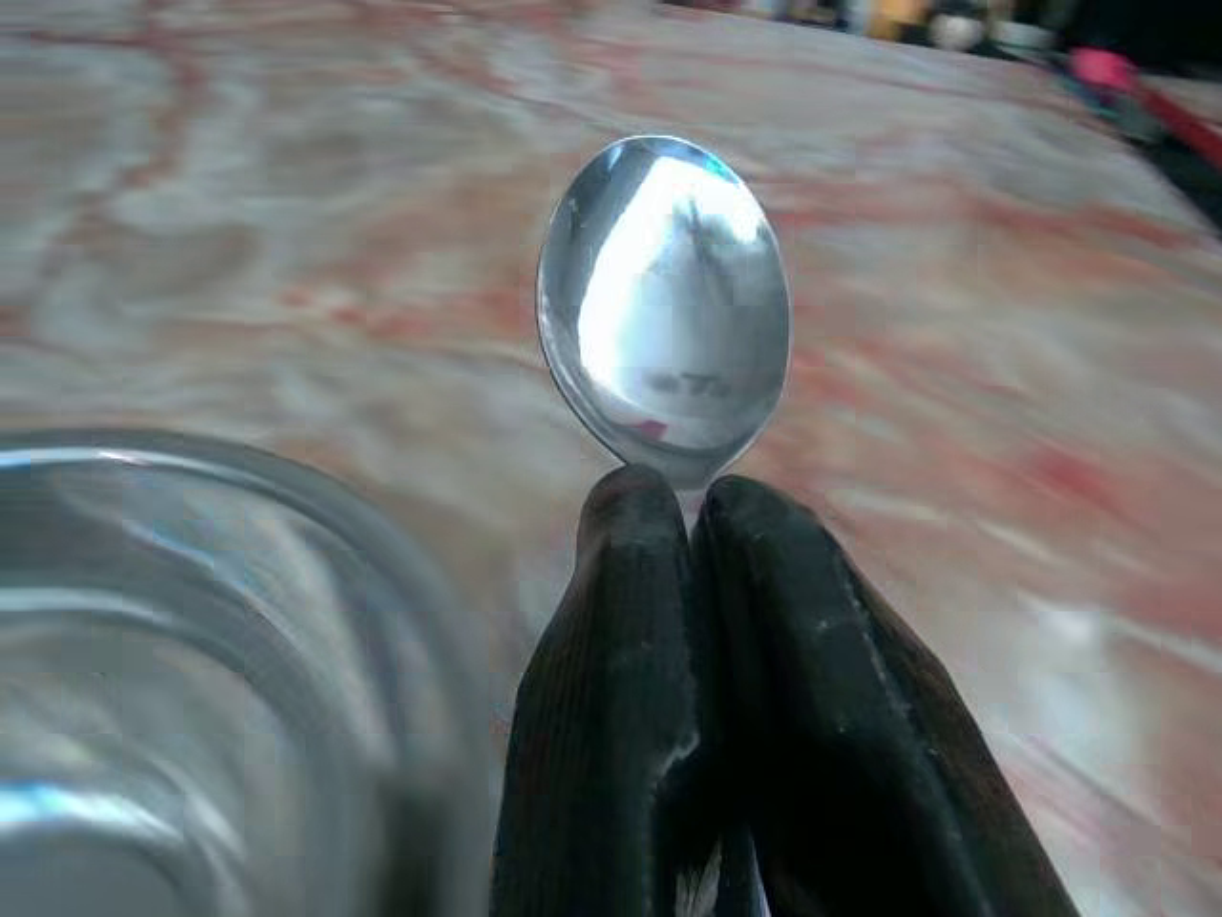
Compared to 0.1 m, is the spoon wider? No
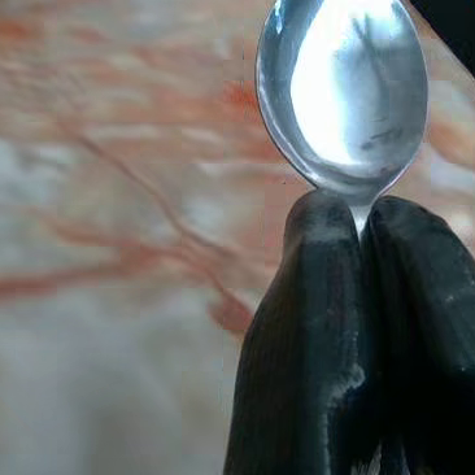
Compared to 0.02 m, is the metal spoon wider? Yes
